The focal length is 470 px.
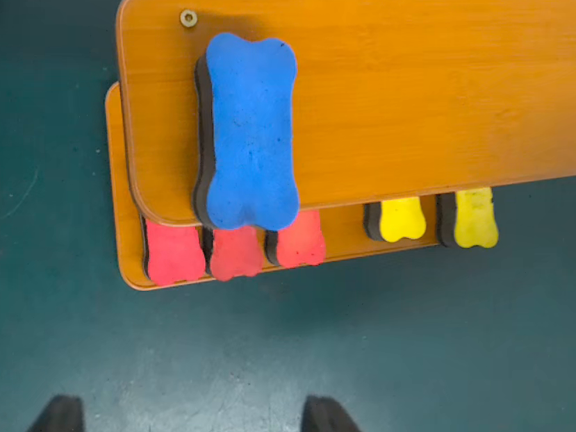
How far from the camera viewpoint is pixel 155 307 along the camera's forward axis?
12.32 inches

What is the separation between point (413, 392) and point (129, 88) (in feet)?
1.028

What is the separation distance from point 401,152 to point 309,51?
0.060m

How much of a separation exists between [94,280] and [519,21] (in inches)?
10.99

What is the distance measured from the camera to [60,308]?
0.288m

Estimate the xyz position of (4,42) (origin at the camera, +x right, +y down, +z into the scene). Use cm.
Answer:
(-19.0, -10.9, 27.4)

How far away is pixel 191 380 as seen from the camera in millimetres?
322

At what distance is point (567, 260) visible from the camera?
459mm

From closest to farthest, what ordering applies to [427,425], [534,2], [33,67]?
[534,2]
[33,67]
[427,425]

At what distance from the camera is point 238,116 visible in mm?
172

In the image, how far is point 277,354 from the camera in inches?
13.71

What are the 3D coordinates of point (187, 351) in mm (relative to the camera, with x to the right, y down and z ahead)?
(-71, 85, 321)

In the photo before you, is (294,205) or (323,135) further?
(323,135)

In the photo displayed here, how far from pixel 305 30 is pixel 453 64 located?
0.076m

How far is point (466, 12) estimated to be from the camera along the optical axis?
0.792ft

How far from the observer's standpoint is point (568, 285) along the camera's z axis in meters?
0.457

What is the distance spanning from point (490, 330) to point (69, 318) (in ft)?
1.064

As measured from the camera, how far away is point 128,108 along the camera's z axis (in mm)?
175

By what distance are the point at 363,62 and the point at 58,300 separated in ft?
0.747

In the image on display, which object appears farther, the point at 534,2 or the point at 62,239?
the point at 62,239

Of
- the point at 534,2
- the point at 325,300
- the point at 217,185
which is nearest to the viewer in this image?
the point at 217,185

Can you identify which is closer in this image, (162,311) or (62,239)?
(62,239)

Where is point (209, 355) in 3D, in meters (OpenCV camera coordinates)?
(-0.057, 0.088, 0.328)
